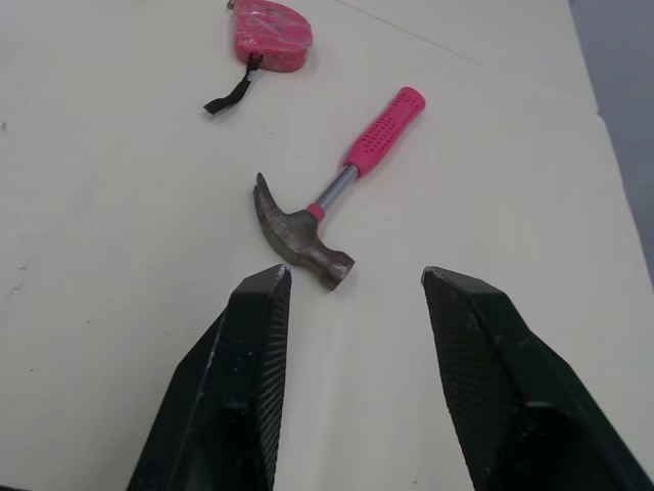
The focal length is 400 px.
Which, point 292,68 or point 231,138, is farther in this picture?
point 292,68

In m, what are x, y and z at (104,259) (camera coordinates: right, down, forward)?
(-0.105, 0.006, 0.186)

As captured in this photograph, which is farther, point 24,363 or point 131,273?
point 131,273

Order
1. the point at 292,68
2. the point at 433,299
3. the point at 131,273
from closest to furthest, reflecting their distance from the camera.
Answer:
the point at 433,299, the point at 131,273, the point at 292,68

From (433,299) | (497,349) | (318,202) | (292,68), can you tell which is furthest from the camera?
(292,68)

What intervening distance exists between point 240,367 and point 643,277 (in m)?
0.35

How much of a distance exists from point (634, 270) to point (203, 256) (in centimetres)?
31.8

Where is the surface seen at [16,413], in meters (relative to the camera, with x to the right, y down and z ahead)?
(-0.118, 0.063, 0.150)

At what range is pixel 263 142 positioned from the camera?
0.25 meters

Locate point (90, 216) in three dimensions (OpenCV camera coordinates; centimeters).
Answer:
(-11.6, -1.5, 19.3)

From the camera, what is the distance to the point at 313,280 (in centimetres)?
21.4

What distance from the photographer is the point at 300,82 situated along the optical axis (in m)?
0.29

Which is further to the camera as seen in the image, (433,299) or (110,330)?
(110,330)

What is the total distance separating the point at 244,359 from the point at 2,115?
0.743 ft

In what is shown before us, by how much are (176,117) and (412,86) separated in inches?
7.55

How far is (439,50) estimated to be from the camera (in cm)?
37.3

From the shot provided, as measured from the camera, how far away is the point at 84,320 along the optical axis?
0.562 feet

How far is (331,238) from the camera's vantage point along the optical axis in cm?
22.8

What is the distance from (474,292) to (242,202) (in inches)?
6.69

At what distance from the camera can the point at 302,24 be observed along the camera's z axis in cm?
29.8

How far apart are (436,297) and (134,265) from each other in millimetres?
151

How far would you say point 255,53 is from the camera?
0.899ft

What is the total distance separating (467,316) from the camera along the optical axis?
0.07 metres
